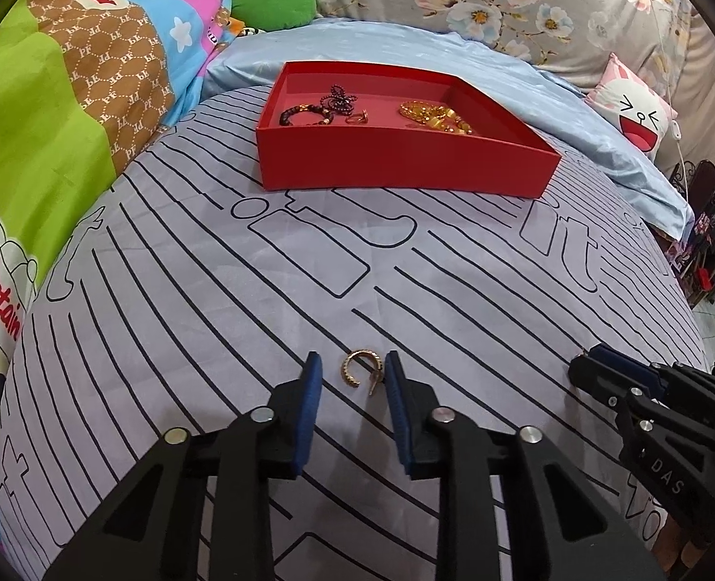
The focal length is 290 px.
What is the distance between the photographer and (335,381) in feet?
0.407

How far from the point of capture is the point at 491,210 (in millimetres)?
203

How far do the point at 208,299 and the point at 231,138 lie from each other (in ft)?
0.610

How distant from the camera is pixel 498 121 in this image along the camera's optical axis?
25.6 centimetres

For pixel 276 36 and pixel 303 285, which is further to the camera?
pixel 276 36

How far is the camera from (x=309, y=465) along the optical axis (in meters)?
0.101

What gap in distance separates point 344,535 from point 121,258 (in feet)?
0.646

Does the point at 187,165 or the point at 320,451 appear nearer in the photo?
the point at 320,451

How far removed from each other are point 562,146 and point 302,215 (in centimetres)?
44.2

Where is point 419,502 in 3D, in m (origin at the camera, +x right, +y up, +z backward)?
(0.026, -0.087, -0.095)

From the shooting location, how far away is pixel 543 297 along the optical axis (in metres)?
0.161

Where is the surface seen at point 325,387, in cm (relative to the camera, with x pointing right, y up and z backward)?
(-1.4, -4.2, -12.2)

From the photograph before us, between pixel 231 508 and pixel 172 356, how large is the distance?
98 mm

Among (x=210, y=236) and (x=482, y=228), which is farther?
(x=482, y=228)

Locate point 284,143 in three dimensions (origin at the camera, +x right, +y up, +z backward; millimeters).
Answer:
(-44, 90, -160)

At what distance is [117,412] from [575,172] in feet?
1.654

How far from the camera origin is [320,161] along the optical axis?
0.575 ft

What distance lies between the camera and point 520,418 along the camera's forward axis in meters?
0.118

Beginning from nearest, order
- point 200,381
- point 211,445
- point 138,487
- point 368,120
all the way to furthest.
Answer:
point 138,487
point 211,445
point 200,381
point 368,120

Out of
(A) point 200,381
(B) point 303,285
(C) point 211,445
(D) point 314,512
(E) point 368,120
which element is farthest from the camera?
(E) point 368,120

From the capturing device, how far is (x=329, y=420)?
0.114 m

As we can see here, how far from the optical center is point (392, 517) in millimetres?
91

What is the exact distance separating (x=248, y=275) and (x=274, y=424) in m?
0.095
